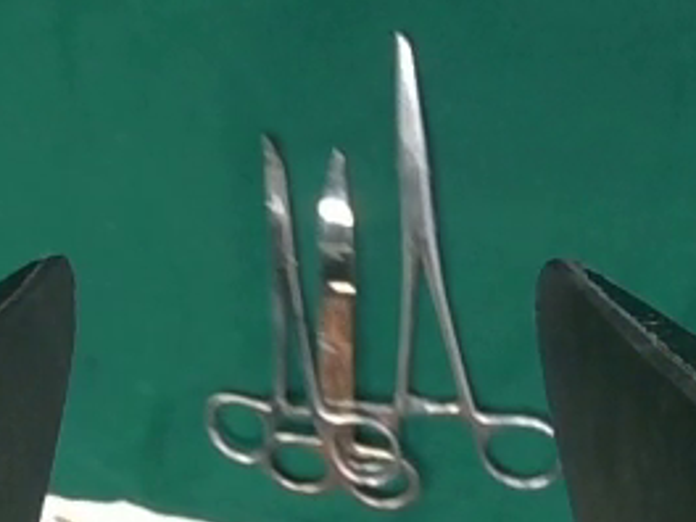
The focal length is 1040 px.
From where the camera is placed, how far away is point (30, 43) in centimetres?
27.3

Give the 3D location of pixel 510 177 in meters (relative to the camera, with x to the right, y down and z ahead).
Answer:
(0.042, -0.022, 0.270)

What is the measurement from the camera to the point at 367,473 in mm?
348

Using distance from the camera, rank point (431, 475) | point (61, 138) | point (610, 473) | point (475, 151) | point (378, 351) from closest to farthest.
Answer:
point (610, 473) → point (475, 151) → point (61, 138) → point (378, 351) → point (431, 475)

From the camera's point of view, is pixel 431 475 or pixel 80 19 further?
pixel 431 475

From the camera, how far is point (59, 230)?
31.3cm

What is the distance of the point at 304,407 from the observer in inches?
13.21

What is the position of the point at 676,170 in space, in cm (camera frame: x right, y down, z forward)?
(8.1, -2.3, 25.6)

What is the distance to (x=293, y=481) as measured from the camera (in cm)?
36.0

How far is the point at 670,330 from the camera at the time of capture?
115 millimetres

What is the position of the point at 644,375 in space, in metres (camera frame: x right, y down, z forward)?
(0.029, 0.011, 0.104)

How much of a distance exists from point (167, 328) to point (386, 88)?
11.5 centimetres

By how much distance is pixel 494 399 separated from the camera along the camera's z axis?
32.1 cm

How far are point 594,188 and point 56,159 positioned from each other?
15.1 cm

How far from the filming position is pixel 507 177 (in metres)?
0.270

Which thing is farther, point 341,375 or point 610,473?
point 341,375

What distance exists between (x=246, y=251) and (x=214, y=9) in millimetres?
77

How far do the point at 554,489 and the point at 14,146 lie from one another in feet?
0.646

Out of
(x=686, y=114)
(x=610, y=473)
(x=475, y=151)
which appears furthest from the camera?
(x=475, y=151)

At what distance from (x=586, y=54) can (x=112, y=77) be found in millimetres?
124

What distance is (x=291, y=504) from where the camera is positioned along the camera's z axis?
0.368m

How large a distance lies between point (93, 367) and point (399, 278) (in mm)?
114

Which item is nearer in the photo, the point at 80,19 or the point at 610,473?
the point at 610,473
